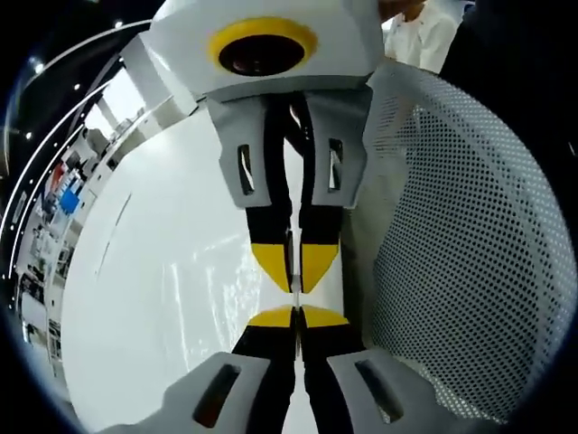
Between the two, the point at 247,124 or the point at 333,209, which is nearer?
the point at 247,124

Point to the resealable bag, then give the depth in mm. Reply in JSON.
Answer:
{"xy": [221, 294], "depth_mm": 200}

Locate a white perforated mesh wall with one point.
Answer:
(461, 244)

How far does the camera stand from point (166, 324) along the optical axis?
0.619 feet

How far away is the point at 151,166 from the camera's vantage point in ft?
1.60

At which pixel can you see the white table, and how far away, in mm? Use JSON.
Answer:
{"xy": [153, 271], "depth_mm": 243}

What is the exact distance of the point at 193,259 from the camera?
0.779ft

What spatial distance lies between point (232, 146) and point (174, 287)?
0.23 meters

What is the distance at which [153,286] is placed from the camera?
22.7cm

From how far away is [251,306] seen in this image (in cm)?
18.5

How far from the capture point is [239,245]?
232 mm

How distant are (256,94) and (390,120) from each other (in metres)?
0.14

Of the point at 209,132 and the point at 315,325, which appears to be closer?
the point at 315,325

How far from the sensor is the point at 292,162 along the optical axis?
0.967 ft

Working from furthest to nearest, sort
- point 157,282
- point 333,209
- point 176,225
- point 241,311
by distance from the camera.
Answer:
point 176,225, point 157,282, point 241,311, point 333,209

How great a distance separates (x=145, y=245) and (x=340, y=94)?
1.266 feet

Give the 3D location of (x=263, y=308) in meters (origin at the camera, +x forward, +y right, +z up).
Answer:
(0.181, -0.033, -0.093)

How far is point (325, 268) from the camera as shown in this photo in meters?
0.13

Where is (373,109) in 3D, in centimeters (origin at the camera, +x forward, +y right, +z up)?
(17.1, 8.5, 11.7)
